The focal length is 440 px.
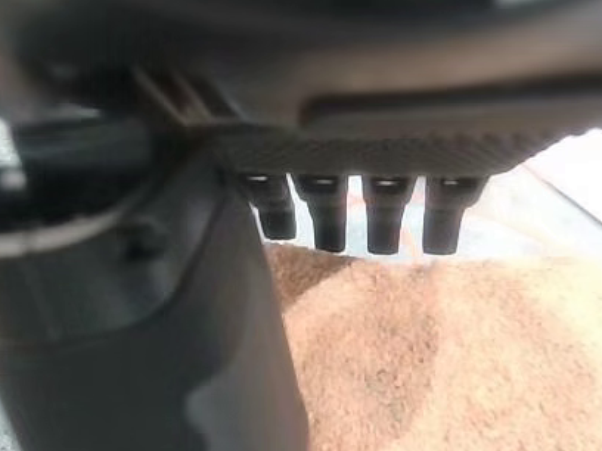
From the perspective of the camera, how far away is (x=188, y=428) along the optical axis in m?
0.071

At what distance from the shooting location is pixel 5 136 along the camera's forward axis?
35.6 centimetres

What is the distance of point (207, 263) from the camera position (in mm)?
66

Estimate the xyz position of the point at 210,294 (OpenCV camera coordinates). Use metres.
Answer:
(-0.013, 0.010, 0.066)

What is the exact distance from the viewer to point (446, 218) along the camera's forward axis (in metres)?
0.180

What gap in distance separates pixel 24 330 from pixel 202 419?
2.8cm

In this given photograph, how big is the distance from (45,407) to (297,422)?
60mm

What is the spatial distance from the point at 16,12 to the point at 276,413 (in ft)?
0.235

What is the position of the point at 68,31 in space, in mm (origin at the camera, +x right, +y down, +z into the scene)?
(-26, -21, 56)

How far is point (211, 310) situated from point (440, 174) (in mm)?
48

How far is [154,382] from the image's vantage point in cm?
6.8

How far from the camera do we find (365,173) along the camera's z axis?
3.29 inches

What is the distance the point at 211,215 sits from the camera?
0.066m

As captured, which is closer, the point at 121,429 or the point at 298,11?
the point at 298,11

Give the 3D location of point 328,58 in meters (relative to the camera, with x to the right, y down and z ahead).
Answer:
(0.003, -0.020, 0.056)

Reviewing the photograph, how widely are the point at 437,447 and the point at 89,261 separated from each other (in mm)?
144

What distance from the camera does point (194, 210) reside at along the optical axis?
0.064 meters

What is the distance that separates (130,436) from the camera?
7.2cm
